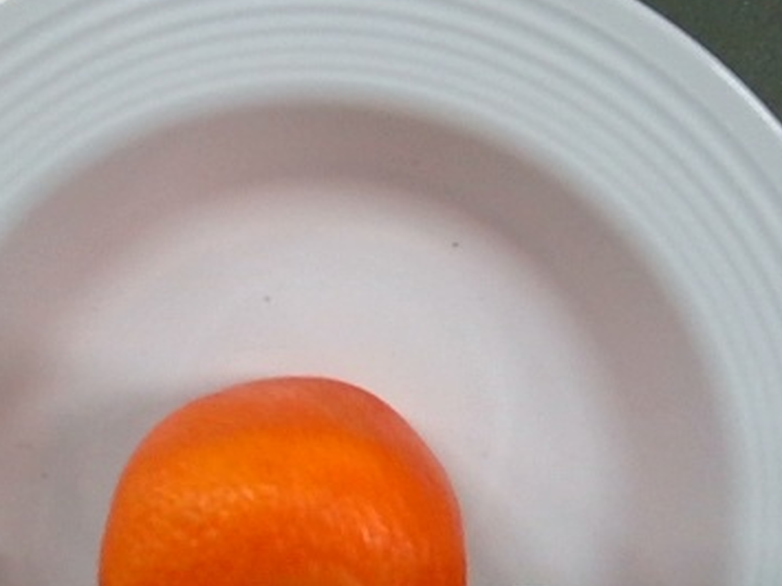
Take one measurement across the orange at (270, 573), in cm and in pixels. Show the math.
Real size ~ 6.0 cm
Edges: (100, 573), (465, 573)
Size in the image = 465 - 100 = 365 px
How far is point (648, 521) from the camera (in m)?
0.168
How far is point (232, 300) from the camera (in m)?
0.178
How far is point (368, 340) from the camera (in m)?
0.178
